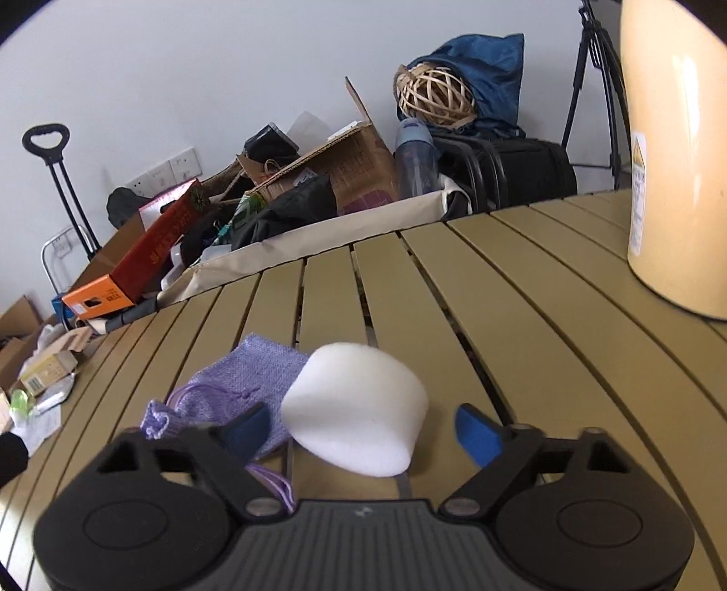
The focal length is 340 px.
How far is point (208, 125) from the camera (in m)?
0.751
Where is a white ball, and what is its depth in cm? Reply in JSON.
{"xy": [354, 407], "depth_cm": 11.2}
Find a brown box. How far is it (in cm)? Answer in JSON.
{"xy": [357, 161], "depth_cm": 51.4}
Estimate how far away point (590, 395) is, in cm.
14.9
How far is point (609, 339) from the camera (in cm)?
17.4
